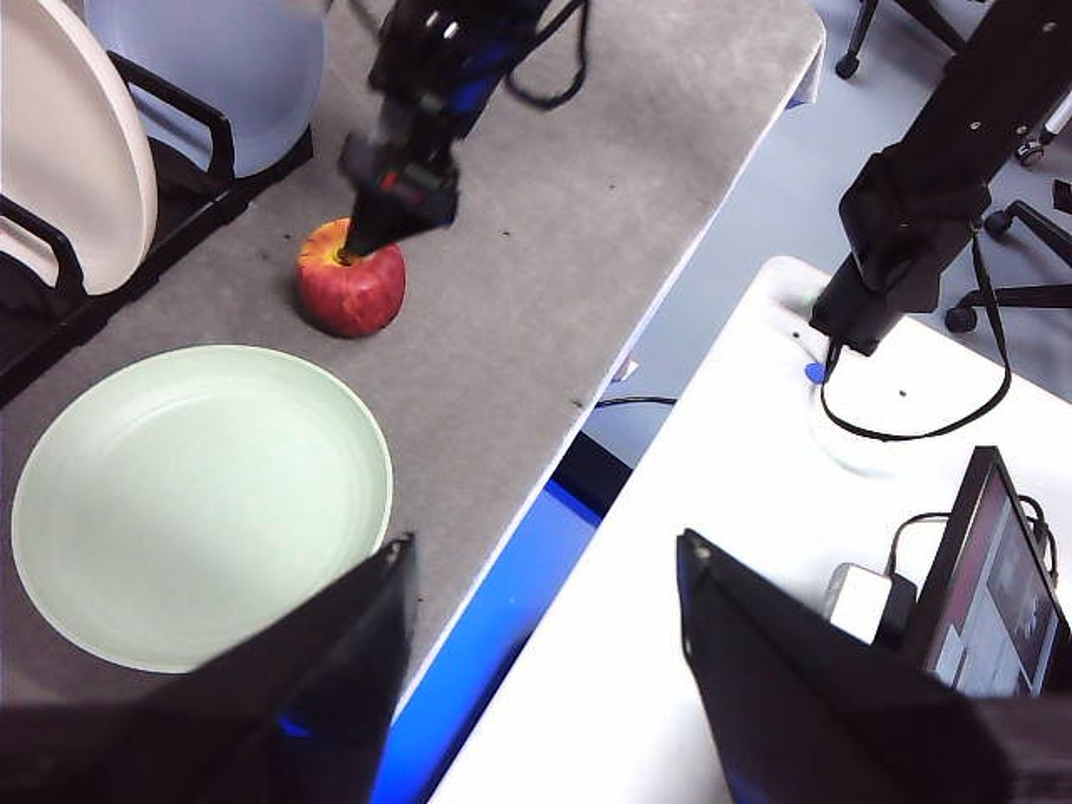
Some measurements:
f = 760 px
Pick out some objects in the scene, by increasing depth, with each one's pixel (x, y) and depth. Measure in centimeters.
- black monitor: [987, 618], 38.9 cm
- white power adapter: [856, 600], 42.0 cm
- white plate: [76, 154], 44.1 cm
- light green plate: [190, 499], 45.1 cm
- black dish rack: [41, 322], 48.0 cm
- red apple: [357, 295], 48.9 cm
- white plate: [262, 64], 52.0 cm

